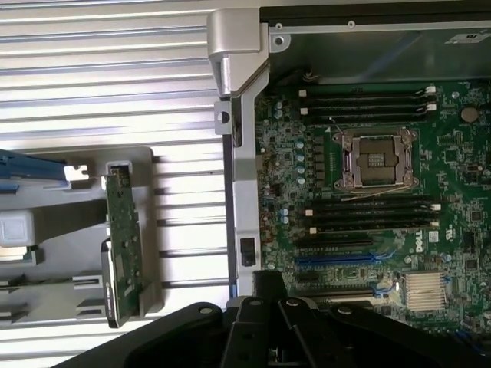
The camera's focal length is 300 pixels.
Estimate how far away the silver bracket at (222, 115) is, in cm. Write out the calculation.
Actual size ~ 2.4 cm
Edge pixels: (222, 101), (223, 134)
Size in pixels = sqrt((223 - 222)**2 + (134 - 101)**2) = 33 px
Depth = focal length * actual size / size in pixels = 300 * 2.4 / 33 = 21.8 cm
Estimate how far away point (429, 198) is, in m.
0.356
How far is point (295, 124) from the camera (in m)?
0.356
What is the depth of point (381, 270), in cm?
36.3
